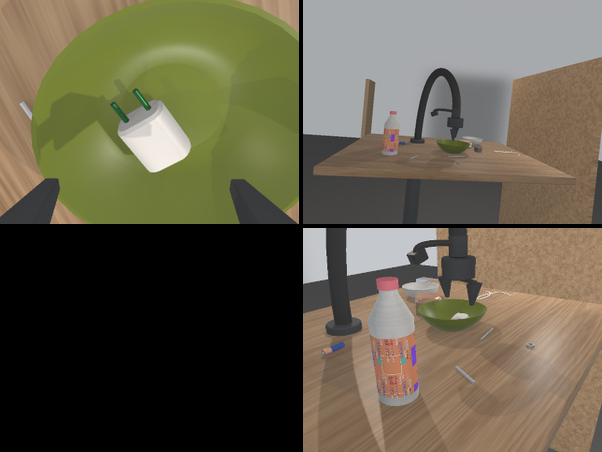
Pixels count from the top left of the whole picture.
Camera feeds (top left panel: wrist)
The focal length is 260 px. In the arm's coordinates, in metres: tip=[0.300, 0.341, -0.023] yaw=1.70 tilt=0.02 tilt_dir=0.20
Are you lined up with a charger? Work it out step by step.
Charger: pixel (152, 134)
Where the gripper would land: (143, 136)
Gap right in the image ≈ 0.006 m
Gap up in the image ≈ 0.002 m
Image right, in the arm's axes = (cos(yaw), sin(yaw)) = (cos(1.70), sin(1.70)) = (-0.129, 0.992)
Image up, in the arm's axes = (-sin(yaw), cos(yaw)) = (-0.992, -0.129)
Move = gap right × image right + gap up × image up = 0.006 × (-0.129, 0.992) + 0.002 × (-0.992, -0.129) = (-0.003, 0.006) m
Goal = tip + move = (0.300, 0.341) + (-0.003, 0.006) = (0.297, 0.347) m
Length of the move = √((-0.003)² + 0.006²) = 0.007 m
Lined up (within 0.02 m)? 0.007 < 0.02, so yes
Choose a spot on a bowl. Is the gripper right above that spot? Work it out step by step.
Bowl: pixel (214, 92)
Where the gripper would land: (143, 136)
Gap right in the image ≈ 0.053 m
Gap up in the image ≈ 0.020 m
Image right, in the arm's axes = (cos(yaw), sin(yaw)) = (cos(1.70), sin(1.70)) = (-0.129, 0.992)
Image up, in the arm's axes = (-sin(yaw), cos(yaw)) = (-0.992, -0.129)
Move = gap right × image right + gap up × image up = 0.053 × (-0.129, 0.992) + 0.020 × (-0.992, -0.129) = (-0.027, 0.050) m
Goal = tip + move = (0.300, 0.341) + (-0.027, 0.050) = (0.273, 0.391) m
Length of the move = √((-0.027)² + 0.050²) = 0.057 m
Lined up (within 0.02 m)? 0.057 ≥ 0.02, so no
